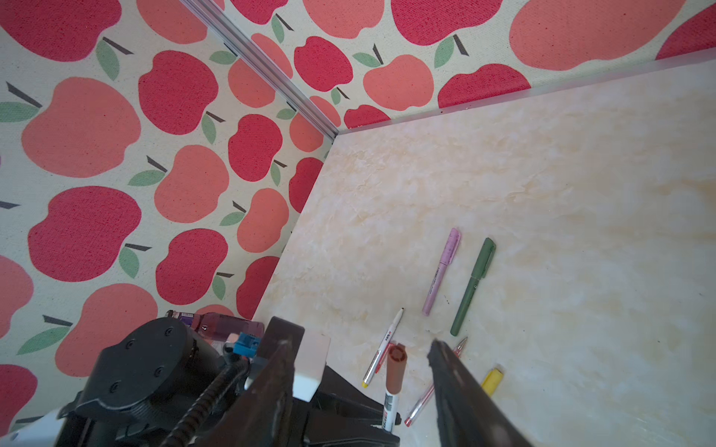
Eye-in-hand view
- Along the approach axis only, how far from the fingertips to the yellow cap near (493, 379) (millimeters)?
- 118 millimeters
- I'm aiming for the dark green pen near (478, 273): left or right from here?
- right
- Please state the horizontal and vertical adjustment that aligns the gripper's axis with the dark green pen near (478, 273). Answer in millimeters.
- right 170 millimeters, down 146 millimeters
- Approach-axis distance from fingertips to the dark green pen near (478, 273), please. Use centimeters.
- 21.9 centimeters
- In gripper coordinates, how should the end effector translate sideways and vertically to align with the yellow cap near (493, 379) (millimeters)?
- right 158 millimeters, down 212 millimeters
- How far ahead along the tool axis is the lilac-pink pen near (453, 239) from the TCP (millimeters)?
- 278 millimeters
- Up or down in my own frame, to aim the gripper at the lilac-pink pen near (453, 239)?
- down
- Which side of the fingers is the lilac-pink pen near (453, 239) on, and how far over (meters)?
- right 0.152 meters
